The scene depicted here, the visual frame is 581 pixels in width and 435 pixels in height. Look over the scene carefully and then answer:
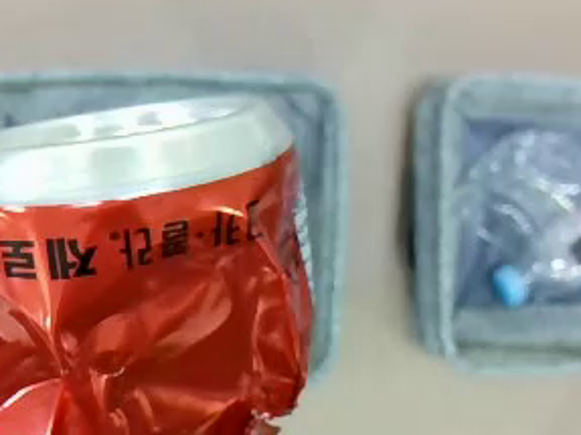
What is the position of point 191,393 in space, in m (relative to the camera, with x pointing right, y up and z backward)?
(-0.015, -0.027, -0.110)

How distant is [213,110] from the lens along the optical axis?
0.110 meters

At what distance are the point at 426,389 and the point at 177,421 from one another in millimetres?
545

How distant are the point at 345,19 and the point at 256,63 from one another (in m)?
0.082

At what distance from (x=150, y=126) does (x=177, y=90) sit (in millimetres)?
457

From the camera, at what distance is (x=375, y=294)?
60.8cm

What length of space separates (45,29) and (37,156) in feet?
1.607

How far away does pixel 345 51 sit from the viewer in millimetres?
585

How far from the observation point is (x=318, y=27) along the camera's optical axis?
57.9 cm

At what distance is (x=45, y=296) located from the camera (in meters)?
0.101

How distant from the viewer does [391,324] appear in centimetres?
61.3

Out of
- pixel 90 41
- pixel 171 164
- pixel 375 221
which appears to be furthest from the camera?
pixel 375 221

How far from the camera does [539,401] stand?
2.122 feet

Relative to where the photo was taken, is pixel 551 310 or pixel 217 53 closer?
pixel 217 53

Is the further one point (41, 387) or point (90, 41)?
point (90, 41)

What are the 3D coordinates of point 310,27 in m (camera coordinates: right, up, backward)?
(0.019, 0.151, -0.578)

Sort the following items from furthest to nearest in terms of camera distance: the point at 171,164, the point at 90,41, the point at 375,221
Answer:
the point at 375,221 → the point at 90,41 → the point at 171,164

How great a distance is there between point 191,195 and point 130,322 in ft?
0.068

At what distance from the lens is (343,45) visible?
0.584m

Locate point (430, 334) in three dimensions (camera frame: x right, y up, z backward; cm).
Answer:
(10.9, -8.8, -56.0)

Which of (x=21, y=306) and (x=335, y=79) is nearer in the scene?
(x=21, y=306)

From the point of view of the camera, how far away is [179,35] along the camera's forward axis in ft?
1.839

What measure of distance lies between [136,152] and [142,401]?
1.49 inches
